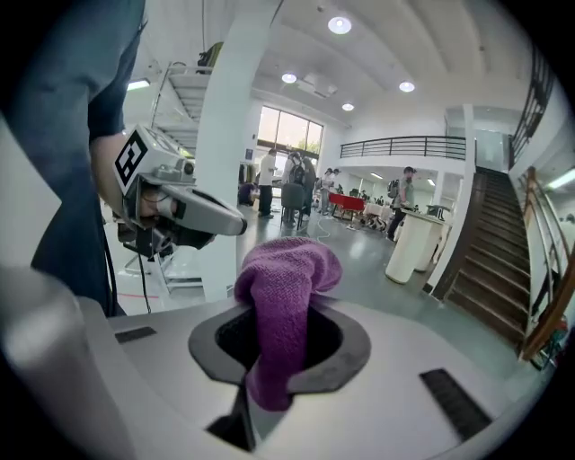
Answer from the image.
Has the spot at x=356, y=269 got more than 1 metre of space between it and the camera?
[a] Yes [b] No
[a] Yes
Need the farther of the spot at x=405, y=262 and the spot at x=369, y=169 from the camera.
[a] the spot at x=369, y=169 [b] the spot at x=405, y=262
[a] the spot at x=369, y=169
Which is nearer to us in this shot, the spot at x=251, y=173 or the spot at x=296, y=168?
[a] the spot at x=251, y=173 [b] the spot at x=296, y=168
[b] the spot at x=296, y=168
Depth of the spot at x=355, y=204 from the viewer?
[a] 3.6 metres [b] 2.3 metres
[a] 3.6 metres
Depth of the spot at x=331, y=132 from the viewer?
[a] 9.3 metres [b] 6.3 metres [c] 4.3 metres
[b] 6.3 metres
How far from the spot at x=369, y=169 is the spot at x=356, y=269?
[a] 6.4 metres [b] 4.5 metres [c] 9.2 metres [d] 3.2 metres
[a] 6.4 metres
